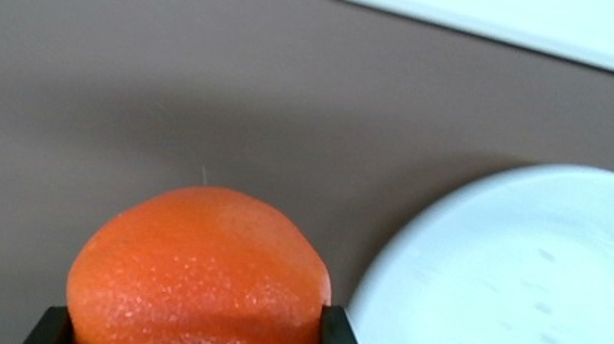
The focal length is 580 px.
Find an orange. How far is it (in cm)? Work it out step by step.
Location: (198, 292)
Opposite edges: (73, 325), (318, 325)
Size in the image = 318 - 73 = 245 px
Real size ≈ 6.1 cm
Depth = focal length × real size / size in the image = 580 × 6.1 / 245 = 14.4 cm
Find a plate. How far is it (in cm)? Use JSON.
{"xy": [546, 286], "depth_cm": 34.5}
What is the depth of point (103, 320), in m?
0.14
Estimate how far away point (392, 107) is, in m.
0.33
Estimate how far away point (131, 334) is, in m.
0.14
